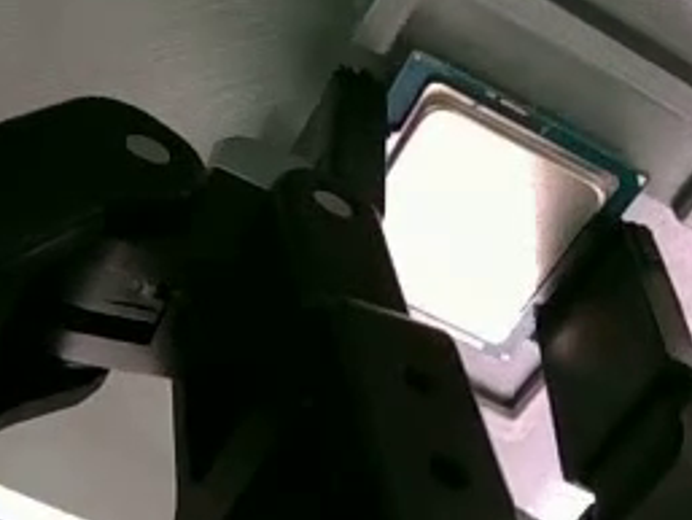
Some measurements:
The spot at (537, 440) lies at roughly 0.191 m from the camera.
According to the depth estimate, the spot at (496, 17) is 0.139 m from the camera.
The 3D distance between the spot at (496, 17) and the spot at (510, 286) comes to 0.039 m.
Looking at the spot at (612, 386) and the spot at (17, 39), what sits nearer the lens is the spot at (612, 386).
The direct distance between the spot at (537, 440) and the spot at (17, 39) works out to 0.110 m.
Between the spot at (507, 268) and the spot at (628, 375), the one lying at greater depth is the spot at (507, 268).
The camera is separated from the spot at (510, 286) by 0.154 m.
